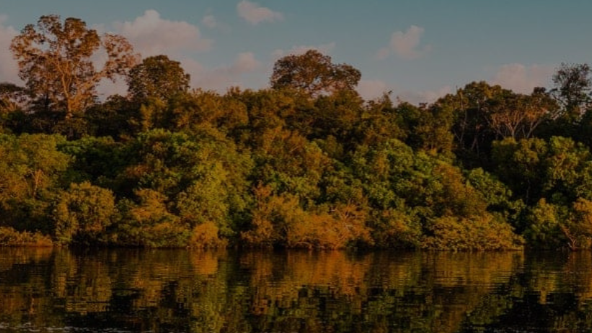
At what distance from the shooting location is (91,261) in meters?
39.2

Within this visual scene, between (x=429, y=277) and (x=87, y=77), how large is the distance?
49.3 meters

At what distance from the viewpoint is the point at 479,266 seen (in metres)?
40.4

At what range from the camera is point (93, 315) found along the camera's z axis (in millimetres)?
20725

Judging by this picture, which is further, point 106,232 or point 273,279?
point 106,232

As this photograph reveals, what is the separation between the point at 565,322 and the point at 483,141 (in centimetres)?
5504

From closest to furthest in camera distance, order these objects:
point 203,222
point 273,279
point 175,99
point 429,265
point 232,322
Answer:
point 232,322
point 273,279
point 429,265
point 203,222
point 175,99

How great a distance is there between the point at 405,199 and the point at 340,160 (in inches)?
281

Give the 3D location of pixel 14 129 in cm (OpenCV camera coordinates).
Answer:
(-2416, -314, 7360)

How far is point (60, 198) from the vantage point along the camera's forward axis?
50.8m

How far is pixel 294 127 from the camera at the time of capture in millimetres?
67417

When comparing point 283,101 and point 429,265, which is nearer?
point 429,265

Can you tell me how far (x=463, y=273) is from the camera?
119 feet

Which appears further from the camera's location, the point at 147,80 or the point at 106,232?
the point at 147,80

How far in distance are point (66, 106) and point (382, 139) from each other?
28.3 m

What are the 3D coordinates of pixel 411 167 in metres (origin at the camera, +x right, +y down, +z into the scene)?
(8.20, 0.04, 60.44)

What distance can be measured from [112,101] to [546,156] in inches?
1420

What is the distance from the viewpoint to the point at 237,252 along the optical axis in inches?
1927

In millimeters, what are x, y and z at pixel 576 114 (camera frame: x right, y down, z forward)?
(23993, -4460, 73034)

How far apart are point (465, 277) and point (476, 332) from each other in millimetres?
14917

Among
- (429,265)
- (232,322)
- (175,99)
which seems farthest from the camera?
(175,99)

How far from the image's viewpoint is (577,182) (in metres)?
60.2

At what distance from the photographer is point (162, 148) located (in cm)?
5594
